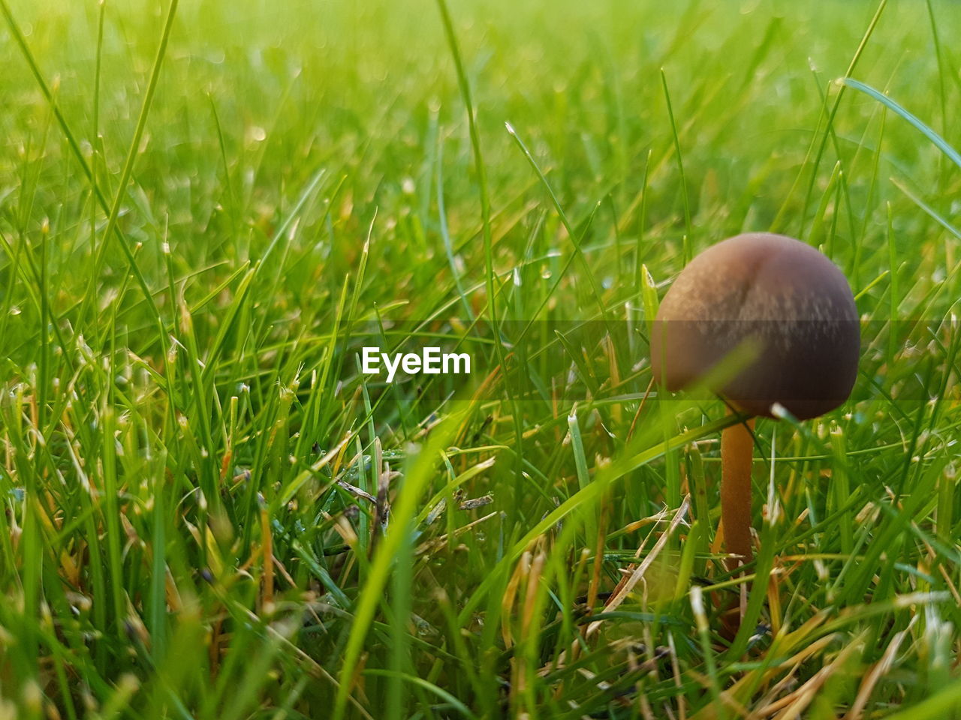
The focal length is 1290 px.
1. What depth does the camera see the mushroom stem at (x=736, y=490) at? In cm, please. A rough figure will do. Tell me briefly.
The camera is separated from the mushroom stem at (x=736, y=490) by 14 cm.
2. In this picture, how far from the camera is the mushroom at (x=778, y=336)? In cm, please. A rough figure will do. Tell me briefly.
In camera coordinates, the mushroom at (x=778, y=336) has a depth of 13 cm.
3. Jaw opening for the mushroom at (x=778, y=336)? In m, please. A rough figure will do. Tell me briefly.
From the image, the width of the mushroom at (x=778, y=336) is estimated at 0.02 m.
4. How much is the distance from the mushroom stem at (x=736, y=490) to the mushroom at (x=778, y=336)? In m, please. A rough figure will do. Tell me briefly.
The distance separating the mushroom stem at (x=736, y=490) and the mushroom at (x=778, y=336) is roughly 0.02 m.
